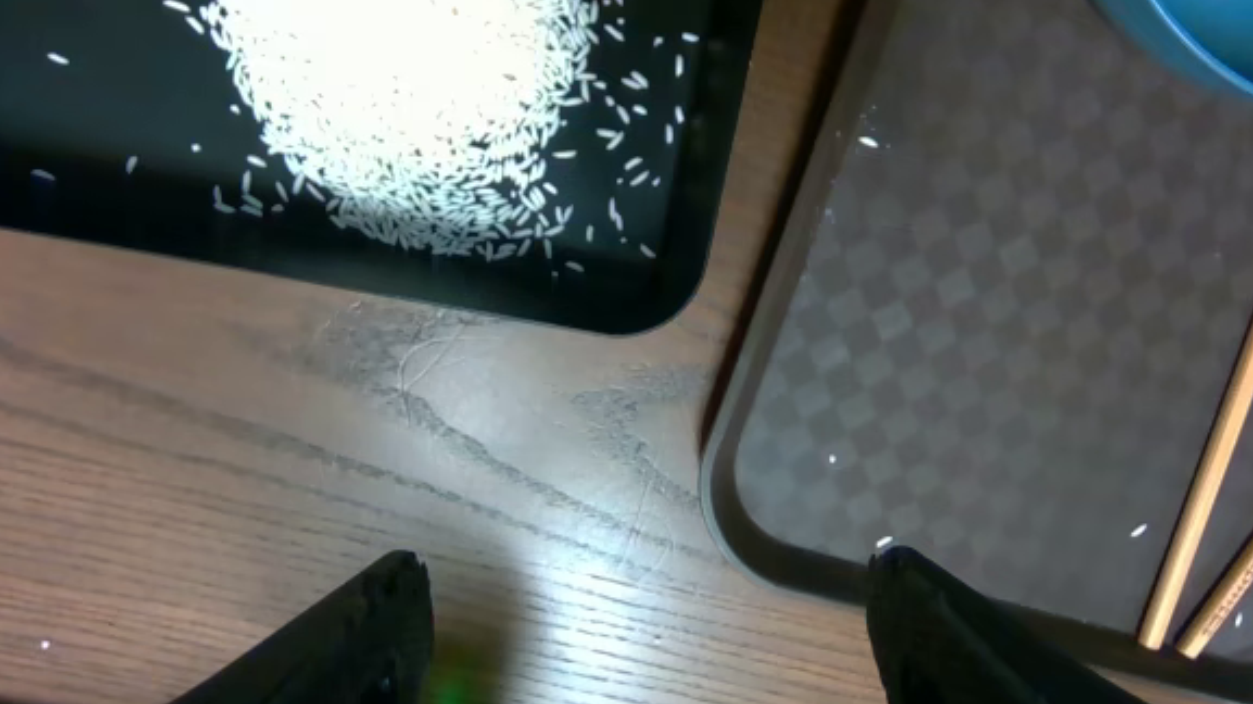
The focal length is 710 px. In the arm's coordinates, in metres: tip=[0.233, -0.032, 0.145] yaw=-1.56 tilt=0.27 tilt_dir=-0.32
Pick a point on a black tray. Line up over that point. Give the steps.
Black tray: at (38, 116)
Going straight down, the gripper lands at: (600, 343)
Offset right in the image: about -0.175 m
Offset up in the image: about 0.073 m
Image right, in the arm's axes = (cos(yaw), sin(yaw)) = (cos(-1.56), sin(-1.56)) = (0.011, -1.000)
Image up, in the arm's axes = (-sin(yaw), cos(yaw)) = (1.000, 0.011)
Move = offset right * image right + offset up * image up = -0.175 * (0.011, -1.000) + 0.073 * (1.000, 0.011) = (0.071, 0.176) m
New position = tip + move = (0.233, -0.032) + (0.071, 0.176) = (0.304, 0.144) m
Length of the move = sqrt(0.071^2 + 0.176^2) = 0.190 m
Lined up already (within 0.02 m)? 0.190 >= 0.02, so no
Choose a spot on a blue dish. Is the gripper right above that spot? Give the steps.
Blue dish: at (1225, 7)
Going straight down, the gripper lands at: (600, 343)
Offset right in the image: about 0.207 m
Offset up in the image: about 0.116 m
Image right, in the arm's axes = (cos(yaw), sin(yaw)) = (cos(-1.56), sin(-1.56)) = (0.011, -1.000)
Image up, in the arm's axes = (-sin(yaw), cos(yaw)) = (1.000, 0.011)
Move = offset right * image right + offset up * image up = 0.207 * (0.011, -1.000) + 0.116 * (1.000, 0.011) = (0.118, -0.206) m
New position = tip + move = (0.233, -0.032) + (0.118, -0.206) = (0.351, -0.238) m
Length of the move = sqrt(0.118^2 + (-0.206)^2) = 0.237 m
Lined up (within 0.02 m)? 0.237 >= 0.02, so no
